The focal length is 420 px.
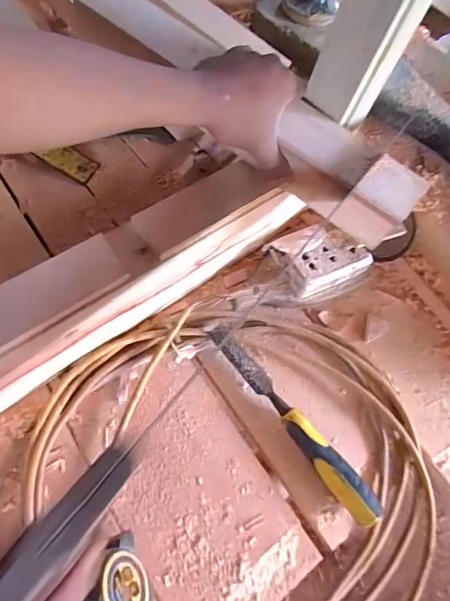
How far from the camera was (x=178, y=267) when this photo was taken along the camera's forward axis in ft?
1.496

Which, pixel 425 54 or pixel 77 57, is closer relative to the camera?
pixel 77 57

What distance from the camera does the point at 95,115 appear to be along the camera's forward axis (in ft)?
1.042

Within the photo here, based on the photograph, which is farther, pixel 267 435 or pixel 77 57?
pixel 267 435

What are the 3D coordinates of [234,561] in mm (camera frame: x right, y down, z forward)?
(3, 245, 455)

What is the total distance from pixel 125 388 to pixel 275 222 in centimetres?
27.5

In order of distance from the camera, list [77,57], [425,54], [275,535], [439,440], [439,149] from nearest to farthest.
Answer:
[77,57] → [275,535] → [439,440] → [439,149] → [425,54]

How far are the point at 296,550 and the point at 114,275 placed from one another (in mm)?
329

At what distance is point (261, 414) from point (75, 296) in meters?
0.258

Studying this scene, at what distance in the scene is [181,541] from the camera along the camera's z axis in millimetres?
452

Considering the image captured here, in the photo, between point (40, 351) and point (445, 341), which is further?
point (445, 341)

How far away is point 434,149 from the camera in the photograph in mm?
607

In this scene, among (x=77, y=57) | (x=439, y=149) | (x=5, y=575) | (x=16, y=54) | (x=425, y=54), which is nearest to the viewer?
(x=5, y=575)

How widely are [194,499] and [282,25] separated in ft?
2.142

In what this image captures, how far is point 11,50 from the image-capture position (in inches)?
10.01

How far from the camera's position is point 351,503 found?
1.553 ft

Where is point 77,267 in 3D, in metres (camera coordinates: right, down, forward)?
(-0.142, -0.034, 0.385)

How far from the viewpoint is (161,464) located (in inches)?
18.60

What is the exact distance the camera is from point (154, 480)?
46.5 cm

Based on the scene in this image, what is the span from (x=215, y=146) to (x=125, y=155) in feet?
0.381

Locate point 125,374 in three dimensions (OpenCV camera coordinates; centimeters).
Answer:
(-11.9, 8.0, 49.6)

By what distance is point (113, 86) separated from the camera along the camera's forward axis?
1.040ft

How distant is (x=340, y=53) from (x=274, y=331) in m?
0.324
